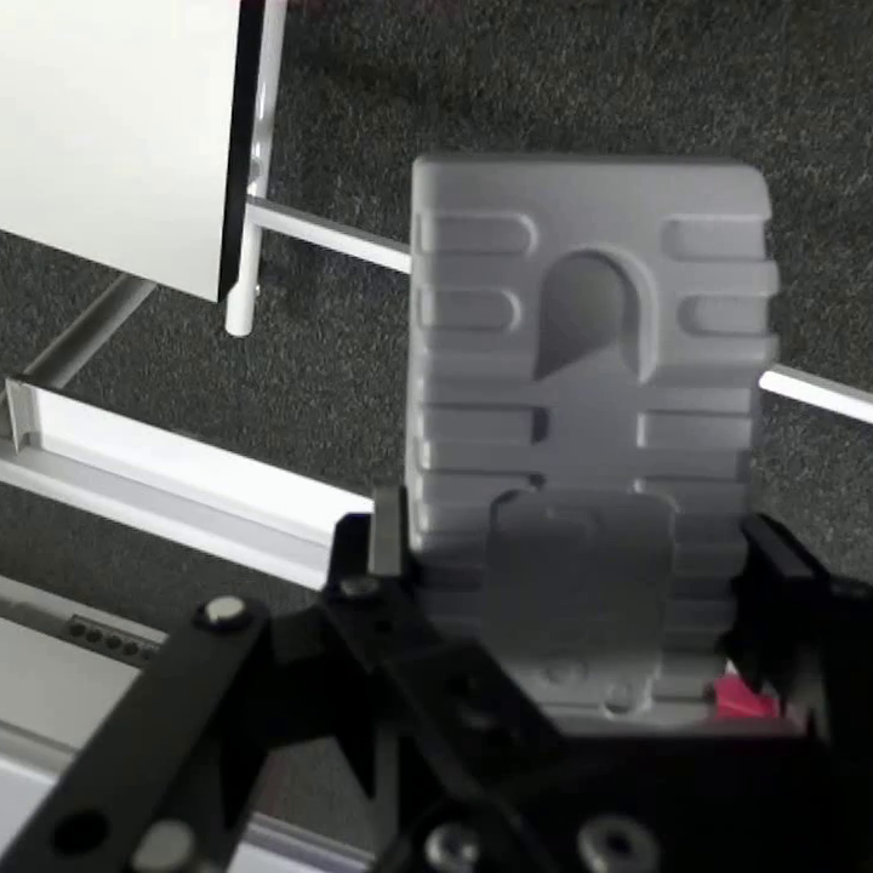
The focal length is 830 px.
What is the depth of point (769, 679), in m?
0.14
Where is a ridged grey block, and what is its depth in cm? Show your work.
Pixel: (594, 274)
Endpoints: (406, 437), (752, 447)
Size in the image = √((752 - 406)² + (447 - 437)²) = 346 px
Real size ≈ 5.7 cm
Depth = focal length · real size / size in the image = 830 · 5.7 / 346 = 13.7 cm
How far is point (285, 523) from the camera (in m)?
0.63
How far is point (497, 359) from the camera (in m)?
0.13
